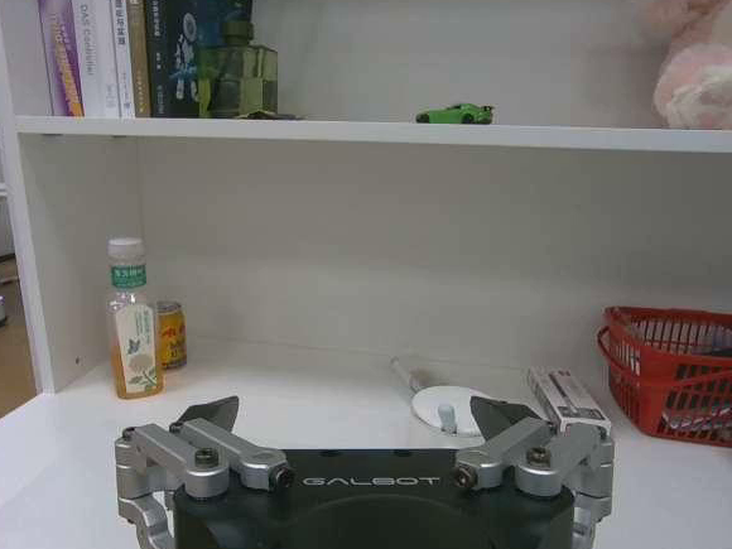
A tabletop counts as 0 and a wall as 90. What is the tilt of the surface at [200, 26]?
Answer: approx. 90 deg
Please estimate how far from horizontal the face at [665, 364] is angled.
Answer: approx. 75 deg
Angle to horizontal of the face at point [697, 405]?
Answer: approx. 77 deg
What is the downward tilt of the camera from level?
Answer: approx. 14 deg
